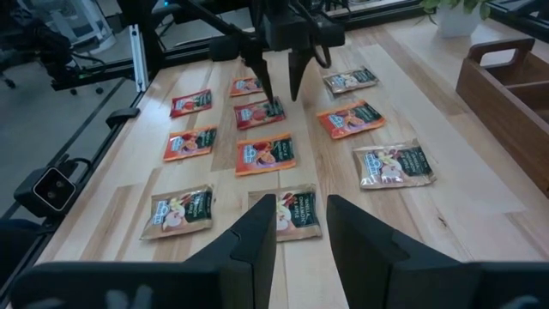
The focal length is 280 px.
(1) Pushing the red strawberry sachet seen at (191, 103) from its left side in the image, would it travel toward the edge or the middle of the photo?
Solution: the middle
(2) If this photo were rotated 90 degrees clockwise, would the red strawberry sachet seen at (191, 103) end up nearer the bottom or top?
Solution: top
